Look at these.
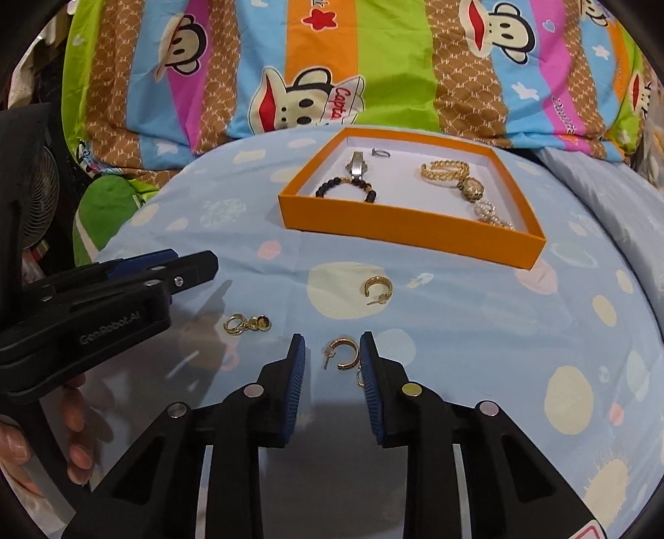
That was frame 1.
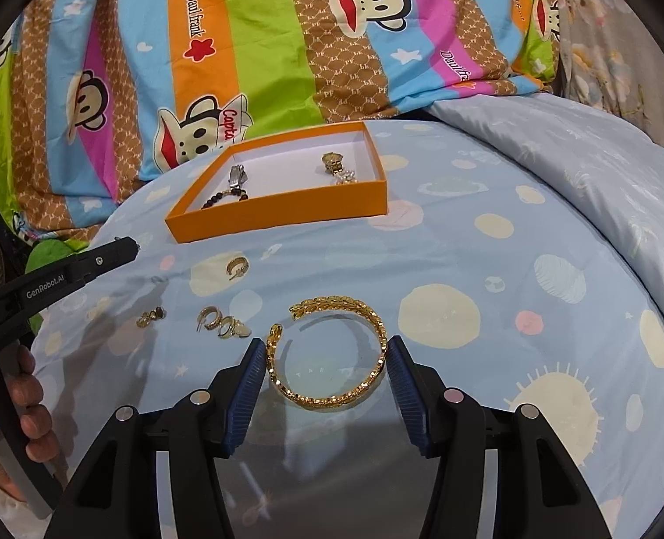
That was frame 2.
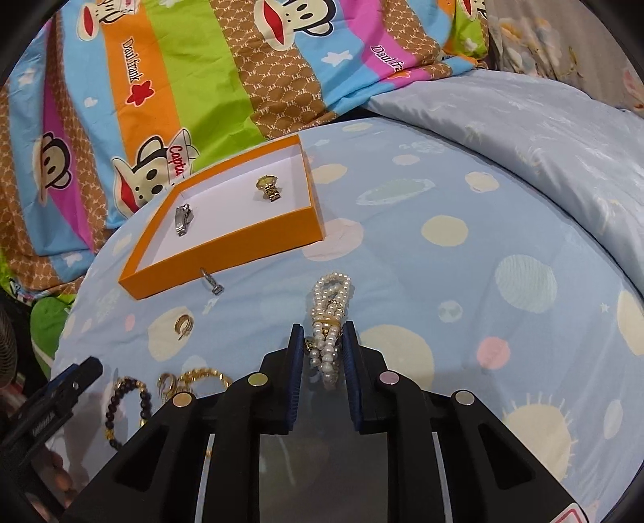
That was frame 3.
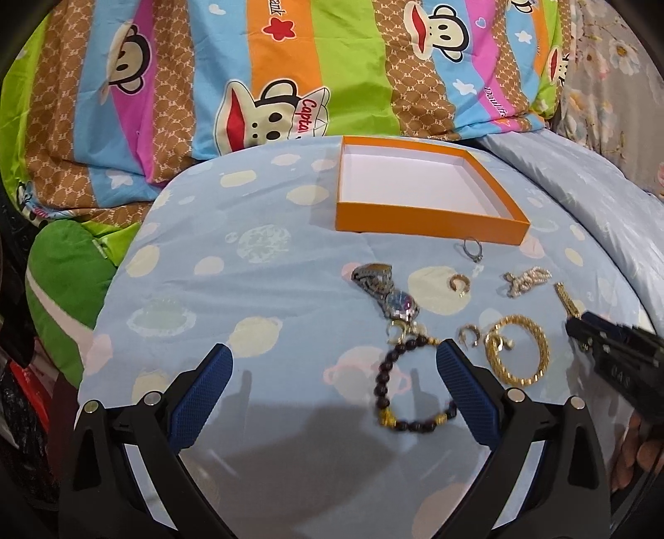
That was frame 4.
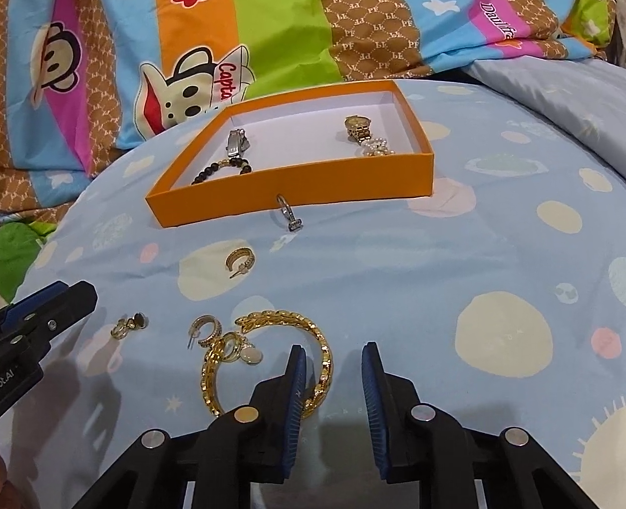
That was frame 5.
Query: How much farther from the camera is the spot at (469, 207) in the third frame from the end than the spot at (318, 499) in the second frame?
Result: 8.7cm
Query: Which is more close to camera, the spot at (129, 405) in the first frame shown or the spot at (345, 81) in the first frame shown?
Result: the spot at (129, 405) in the first frame shown
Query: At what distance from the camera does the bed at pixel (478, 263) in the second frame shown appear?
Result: ~16.5cm
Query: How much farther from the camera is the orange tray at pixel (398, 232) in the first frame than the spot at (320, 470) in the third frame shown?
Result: 8.9cm
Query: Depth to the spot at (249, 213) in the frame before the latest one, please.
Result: ~26.1cm
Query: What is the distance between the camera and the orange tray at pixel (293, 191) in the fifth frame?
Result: ~19.7cm
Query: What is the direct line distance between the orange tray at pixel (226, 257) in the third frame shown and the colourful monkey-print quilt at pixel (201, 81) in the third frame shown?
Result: ~44.5cm
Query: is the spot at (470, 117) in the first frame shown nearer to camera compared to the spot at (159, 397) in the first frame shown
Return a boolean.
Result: false
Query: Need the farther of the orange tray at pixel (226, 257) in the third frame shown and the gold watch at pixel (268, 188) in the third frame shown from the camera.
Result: the gold watch
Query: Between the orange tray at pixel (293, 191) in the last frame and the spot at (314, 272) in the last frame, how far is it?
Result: ~6.3cm
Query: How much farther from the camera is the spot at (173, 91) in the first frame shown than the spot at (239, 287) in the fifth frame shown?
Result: 21.5cm
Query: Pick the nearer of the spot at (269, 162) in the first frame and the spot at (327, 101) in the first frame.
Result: the spot at (269, 162) in the first frame
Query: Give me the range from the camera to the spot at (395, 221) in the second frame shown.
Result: ~20.9cm
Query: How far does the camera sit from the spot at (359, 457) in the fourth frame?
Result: ~11.1cm
